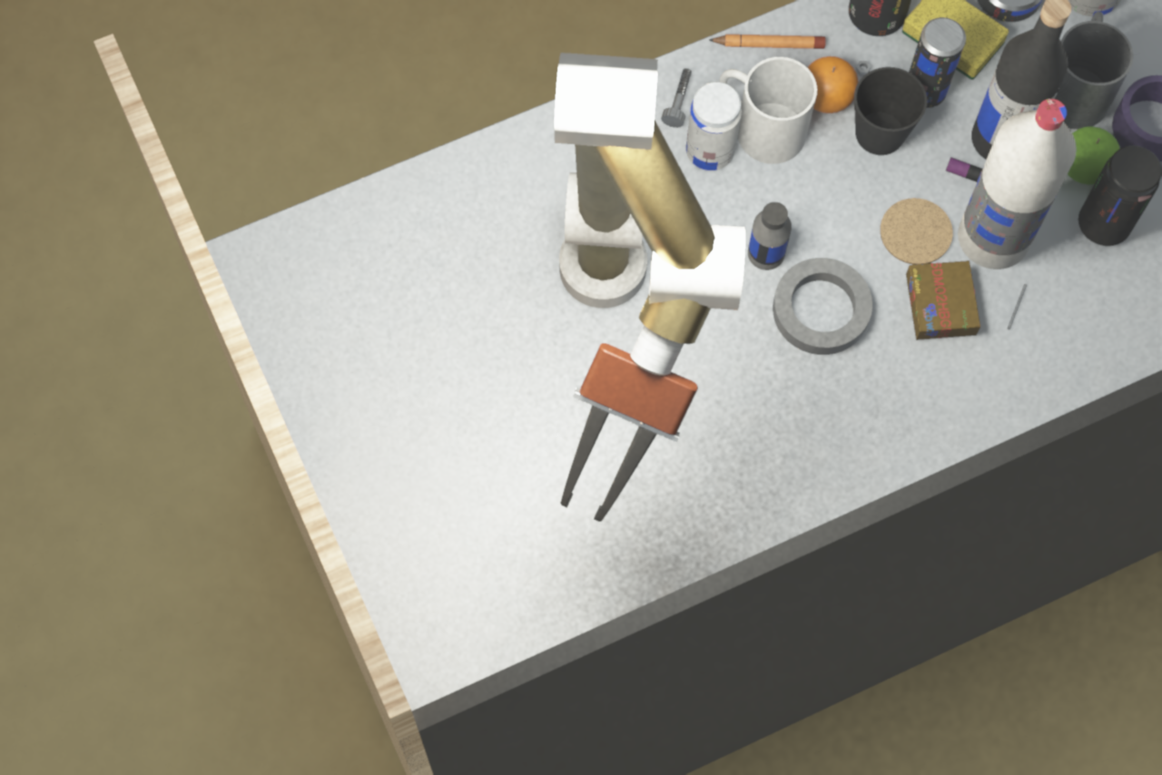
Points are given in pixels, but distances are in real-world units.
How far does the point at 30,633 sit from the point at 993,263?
1465 millimetres

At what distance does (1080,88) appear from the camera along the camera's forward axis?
2.417 meters

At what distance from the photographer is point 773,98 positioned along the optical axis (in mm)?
2498

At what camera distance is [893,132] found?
2.409 m

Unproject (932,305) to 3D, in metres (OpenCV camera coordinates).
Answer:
(0.414, -0.097, 2.387)

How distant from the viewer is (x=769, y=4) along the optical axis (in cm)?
330.3

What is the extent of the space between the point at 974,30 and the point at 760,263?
415 millimetres

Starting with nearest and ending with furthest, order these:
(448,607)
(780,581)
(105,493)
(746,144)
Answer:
(780,581) < (448,607) < (746,144) < (105,493)

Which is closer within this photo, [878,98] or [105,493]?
[878,98]

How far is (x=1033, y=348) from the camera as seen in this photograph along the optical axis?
239.9 centimetres

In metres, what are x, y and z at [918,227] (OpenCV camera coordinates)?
(0.407, -0.193, 2.450)

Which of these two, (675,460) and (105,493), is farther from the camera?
(105,493)

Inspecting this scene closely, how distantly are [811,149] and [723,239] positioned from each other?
601 millimetres

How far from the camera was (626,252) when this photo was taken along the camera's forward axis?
92.62 inches

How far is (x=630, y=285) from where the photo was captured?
2386mm

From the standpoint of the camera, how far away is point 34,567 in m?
2.954

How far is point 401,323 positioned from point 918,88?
679 mm
